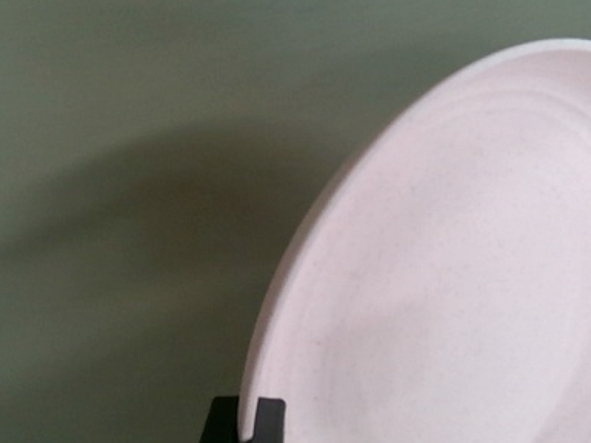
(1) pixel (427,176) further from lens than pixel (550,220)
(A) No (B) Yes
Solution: A
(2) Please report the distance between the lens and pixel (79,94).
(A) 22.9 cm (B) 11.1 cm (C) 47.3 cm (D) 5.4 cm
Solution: A
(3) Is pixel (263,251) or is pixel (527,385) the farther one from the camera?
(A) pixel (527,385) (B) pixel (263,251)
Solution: B
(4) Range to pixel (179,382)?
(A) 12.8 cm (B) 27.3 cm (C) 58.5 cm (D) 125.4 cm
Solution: B
